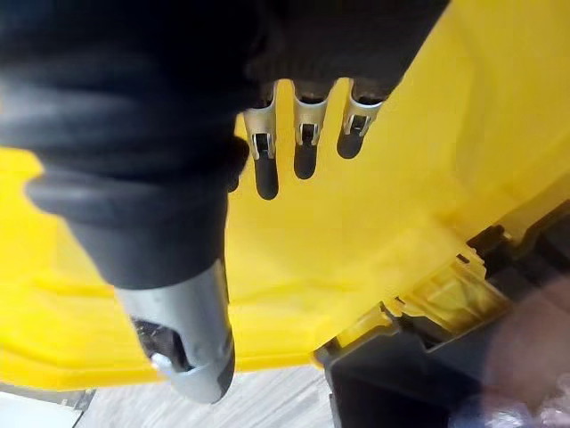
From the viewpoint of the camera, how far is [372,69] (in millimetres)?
66

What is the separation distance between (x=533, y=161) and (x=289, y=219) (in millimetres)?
193

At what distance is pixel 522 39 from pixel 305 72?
0.593 ft

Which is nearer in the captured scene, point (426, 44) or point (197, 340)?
point (197, 340)

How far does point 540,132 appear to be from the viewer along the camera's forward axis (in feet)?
0.63

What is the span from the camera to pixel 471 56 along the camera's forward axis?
0.526ft

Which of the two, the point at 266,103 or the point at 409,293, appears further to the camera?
the point at 409,293

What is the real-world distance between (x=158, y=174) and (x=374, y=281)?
0.26m

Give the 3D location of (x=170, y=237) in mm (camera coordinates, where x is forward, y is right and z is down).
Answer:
(60, -24, 3)

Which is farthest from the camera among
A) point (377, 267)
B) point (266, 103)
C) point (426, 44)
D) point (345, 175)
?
point (377, 267)

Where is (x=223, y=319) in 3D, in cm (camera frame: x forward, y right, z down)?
(8.7, -1.8, 3.2)

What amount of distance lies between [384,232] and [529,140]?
12.0 cm

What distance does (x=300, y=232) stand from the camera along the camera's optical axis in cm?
21.7

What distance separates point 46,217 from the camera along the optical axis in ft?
0.53

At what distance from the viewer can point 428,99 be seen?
175 mm

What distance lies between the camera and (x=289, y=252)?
23.0cm

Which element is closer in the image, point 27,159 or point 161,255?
point 161,255

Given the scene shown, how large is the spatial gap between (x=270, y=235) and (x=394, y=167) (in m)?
0.11

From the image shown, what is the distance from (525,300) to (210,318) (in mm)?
292

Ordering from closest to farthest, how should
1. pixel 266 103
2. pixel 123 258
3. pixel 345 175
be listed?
1. pixel 123 258
2. pixel 266 103
3. pixel 345 175

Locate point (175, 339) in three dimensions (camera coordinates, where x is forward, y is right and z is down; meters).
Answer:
(0.080, -0.030, 0.035)

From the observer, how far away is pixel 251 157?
6.76 inches

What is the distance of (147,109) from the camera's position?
42 millimetres
